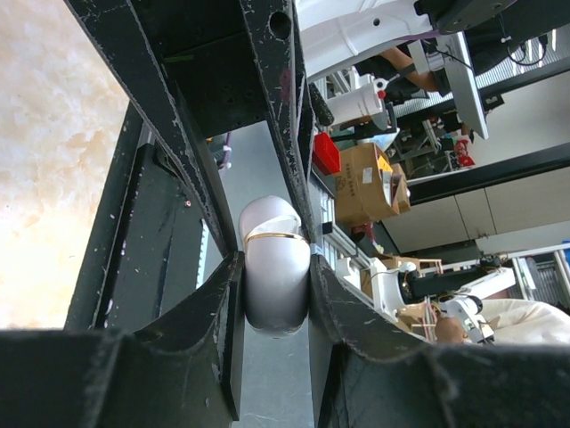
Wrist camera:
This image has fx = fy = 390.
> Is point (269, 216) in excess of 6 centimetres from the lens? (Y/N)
Y
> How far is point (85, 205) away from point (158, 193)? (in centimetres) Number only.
10.3
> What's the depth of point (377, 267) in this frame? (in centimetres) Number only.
107.3
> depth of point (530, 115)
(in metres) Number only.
4.314
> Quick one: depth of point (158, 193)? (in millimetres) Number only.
475
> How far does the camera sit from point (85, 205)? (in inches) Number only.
15.1
